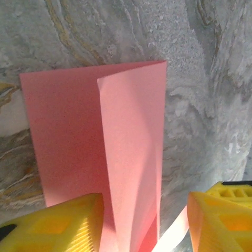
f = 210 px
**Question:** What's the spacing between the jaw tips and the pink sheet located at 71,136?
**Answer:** 44 millimeters.

